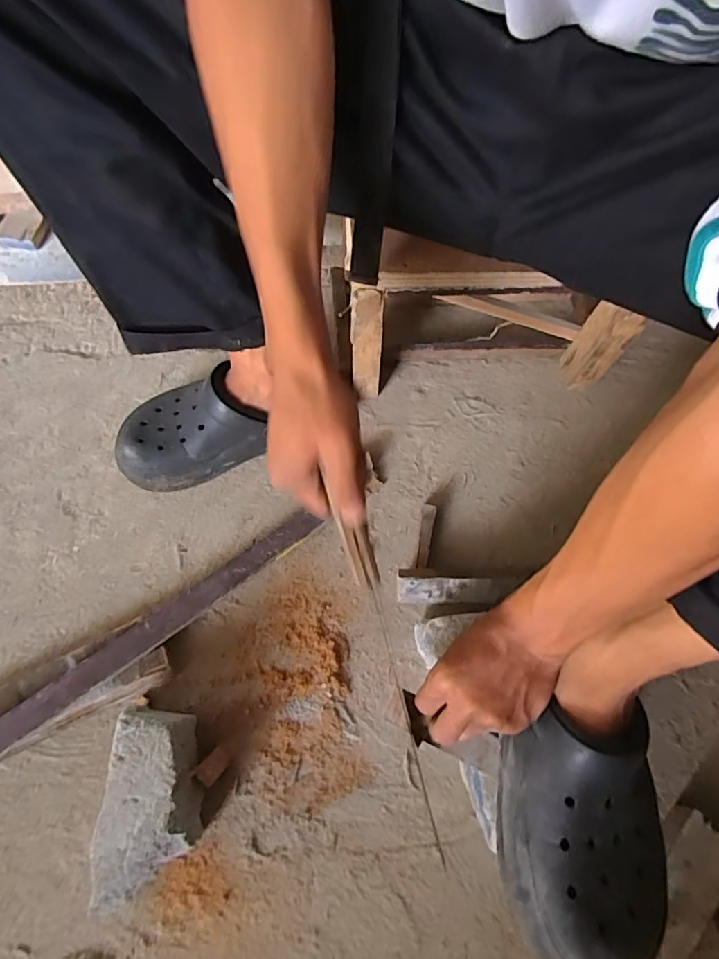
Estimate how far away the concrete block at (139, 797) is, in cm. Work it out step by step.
Edges: (147, 706), (102, 914)
Physical size ≈ 19.4 cm
Apparent size = √((147 - 102)² + (914 - 706)²) = 213 px
Focal length ≈ 500 px
Depth = focal length · physical size / apparent size = 500 · 19.4 / 213 = 45.5 cm
